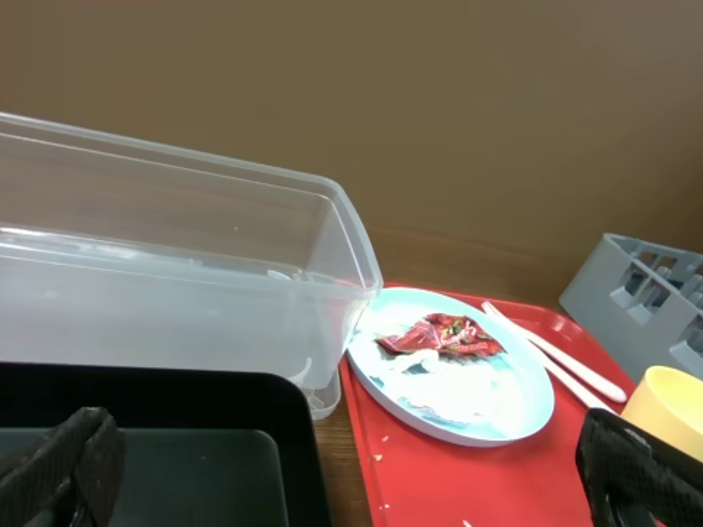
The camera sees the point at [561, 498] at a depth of 0.326 m.
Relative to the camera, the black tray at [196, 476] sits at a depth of 0.264 m.
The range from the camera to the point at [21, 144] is 0.364 m.
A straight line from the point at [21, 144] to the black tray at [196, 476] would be 0.289 m long.
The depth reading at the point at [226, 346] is 0.291 m.
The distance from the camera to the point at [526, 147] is 0.648 m.
